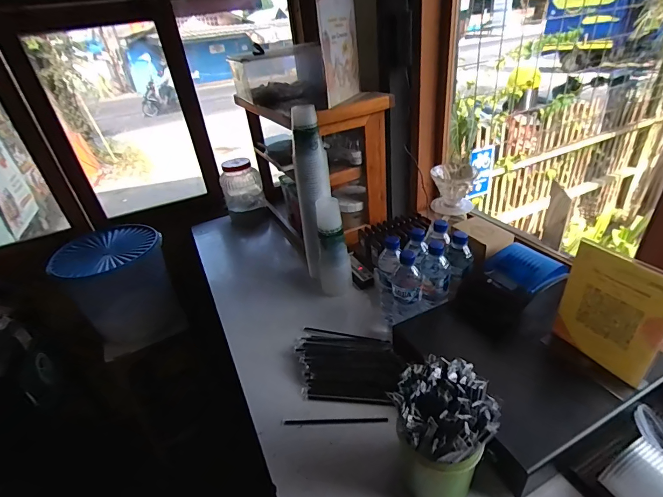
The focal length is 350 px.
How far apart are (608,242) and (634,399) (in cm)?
216.6

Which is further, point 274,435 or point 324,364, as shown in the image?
point 324,364

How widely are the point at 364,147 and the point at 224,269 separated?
1.944 ft

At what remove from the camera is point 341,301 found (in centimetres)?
97.1

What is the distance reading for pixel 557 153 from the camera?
93.80 inches

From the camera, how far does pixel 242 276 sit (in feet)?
3.666

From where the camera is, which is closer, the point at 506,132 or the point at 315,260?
the point at 315,260

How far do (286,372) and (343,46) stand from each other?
2.665ft

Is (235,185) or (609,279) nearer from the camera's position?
(609,279)

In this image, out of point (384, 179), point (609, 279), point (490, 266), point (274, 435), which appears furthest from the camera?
point (384, 179)

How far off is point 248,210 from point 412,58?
2.617 ft

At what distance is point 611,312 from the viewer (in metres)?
0.564

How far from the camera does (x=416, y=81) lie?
1003mm

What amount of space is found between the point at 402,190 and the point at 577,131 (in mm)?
1922

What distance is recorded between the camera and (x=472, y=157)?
198.3 cm

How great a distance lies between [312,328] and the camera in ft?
2.906

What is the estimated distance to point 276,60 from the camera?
125.8 centimetres

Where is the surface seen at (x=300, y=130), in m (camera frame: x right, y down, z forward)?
(-0.073, -0.275, 0.827)

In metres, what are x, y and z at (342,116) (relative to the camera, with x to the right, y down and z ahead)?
(0.029, -0.347, 0.932)

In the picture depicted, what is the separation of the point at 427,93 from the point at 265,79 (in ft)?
1.885

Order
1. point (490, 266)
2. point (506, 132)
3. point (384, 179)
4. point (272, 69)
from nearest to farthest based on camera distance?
point (490, 266) → point (384, 179) → point (272, 69) → point (506, 132)

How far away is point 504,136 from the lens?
209.3cm

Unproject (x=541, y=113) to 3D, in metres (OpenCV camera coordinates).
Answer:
(1.282, -0.824, 2.157)
